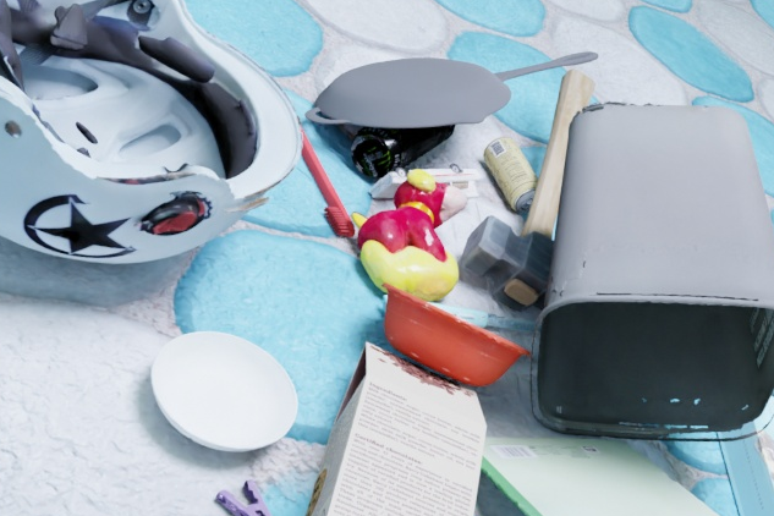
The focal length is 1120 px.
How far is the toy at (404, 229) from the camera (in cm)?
99.1
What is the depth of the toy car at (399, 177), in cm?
107.3
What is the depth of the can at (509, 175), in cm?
115.9
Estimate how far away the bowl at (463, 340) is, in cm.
89.0
